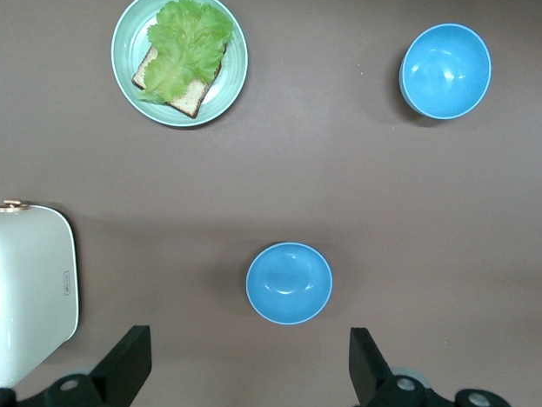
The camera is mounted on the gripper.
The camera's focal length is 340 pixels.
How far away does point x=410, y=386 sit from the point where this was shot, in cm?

Around 10.1 cm.

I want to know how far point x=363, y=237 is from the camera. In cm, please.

Around 56.8 cm.

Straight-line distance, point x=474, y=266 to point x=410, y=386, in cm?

Around 57.7 cm.

